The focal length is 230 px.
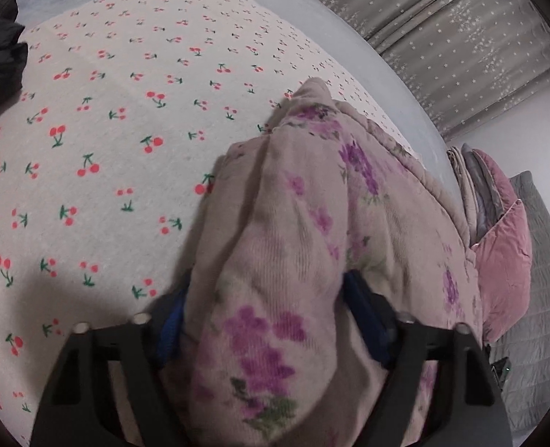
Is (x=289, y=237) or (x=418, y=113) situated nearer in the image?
(x=289, y=237)

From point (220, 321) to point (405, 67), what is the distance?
7.755ft

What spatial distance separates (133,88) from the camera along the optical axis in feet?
0.42

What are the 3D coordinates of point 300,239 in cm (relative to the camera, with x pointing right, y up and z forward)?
(1.0, -0.6, 8.8)

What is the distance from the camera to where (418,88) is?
1.54m

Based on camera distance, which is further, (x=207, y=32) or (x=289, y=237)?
(x=207, y=32)

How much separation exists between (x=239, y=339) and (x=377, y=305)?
5.3 centimetres

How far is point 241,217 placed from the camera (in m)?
0.10

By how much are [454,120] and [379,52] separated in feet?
3.42

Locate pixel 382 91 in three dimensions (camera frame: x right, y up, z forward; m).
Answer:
(0.309, 0.376, 0.509)

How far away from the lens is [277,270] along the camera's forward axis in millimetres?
79

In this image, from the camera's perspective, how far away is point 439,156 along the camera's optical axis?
2.412 ft

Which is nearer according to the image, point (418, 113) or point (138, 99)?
point (138, 99)

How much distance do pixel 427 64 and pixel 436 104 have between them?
427mm

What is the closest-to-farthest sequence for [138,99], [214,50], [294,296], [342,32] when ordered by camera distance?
[294,296] < [138,99] < [214,50] < [342,32]

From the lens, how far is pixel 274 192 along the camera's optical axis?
9.3 cm

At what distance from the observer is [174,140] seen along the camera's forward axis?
0.14 metres

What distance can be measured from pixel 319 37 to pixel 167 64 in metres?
0.47

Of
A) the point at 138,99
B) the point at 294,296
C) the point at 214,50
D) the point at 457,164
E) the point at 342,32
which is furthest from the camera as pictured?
the point at 457,164

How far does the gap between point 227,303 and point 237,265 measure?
0.01m

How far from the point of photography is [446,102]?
148.1 centimetres

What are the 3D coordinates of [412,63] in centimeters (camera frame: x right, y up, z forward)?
(127.9, 145.9, 138.2)

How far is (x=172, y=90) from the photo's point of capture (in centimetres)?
15.0
